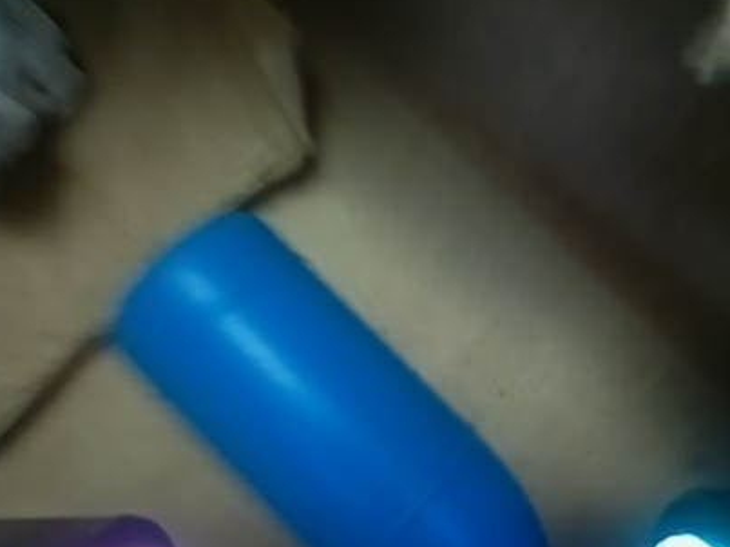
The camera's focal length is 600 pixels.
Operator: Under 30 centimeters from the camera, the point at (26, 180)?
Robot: Yes
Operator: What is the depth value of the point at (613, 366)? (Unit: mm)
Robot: 115 millimeters
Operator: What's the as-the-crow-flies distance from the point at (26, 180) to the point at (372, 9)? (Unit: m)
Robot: 0.079 meters
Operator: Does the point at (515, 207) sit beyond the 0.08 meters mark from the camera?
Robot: Yes
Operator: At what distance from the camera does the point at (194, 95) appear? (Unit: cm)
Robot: 12.5 centimeters
